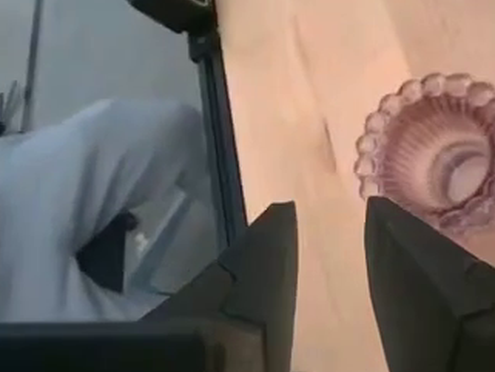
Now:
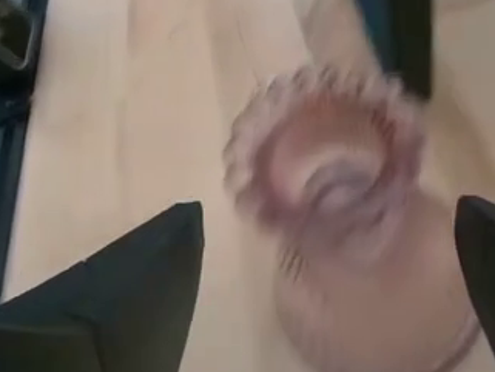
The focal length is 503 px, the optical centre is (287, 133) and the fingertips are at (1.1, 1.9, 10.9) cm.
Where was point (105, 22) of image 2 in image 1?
out of view
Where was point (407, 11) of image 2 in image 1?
out of view
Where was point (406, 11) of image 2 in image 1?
out of view
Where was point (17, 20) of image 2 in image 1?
out of view
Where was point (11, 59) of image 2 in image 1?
[195, 3]
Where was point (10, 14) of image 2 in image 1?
out of view
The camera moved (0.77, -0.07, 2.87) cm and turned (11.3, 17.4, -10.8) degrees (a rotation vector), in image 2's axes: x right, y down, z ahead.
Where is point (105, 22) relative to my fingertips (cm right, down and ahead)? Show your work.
Match in image 1: out of view, so can't triangulate
Depth by eye ≈ 28.6 cm
Right of the camera = (x - centre x) * depth / focal length = (105 - 287) * 28.6 / 503 = -10.3 cm
Down from the camera = (y - centre y) * depth / focal length = (22 - 133) * 28.6 / 503 = -6.3 cm
Offset = (right, down, depth) - fingertips = (-10.3, -6.3, 28.6) - (1.1, 1.9, 10.9) = (-11.4, -8.2, 17.7) cm
Would closing now pinch that exact spot? no
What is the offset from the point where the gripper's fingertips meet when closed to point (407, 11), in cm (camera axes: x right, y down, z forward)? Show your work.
Match in image 1: out of view, so can't triangulate
Depth by eye ≈ 15.5 cm
Right of the camera = (x - centre x) * depth / focal length = (407 - 287) * 15.5 / 503 = 3.7 cm
Down from the camera = (y - centre y) * depth / focal length = (11 - 133) * 15.5 / 503 = -3.8 cm
Offset = (right, down, depth) - fingertips = (3.7, -3.8, 15.5) - (1.1, 1.9, 10.9) = (2.6, -5.7, 4.6) cm
Would closing now pinch that exact spot? no
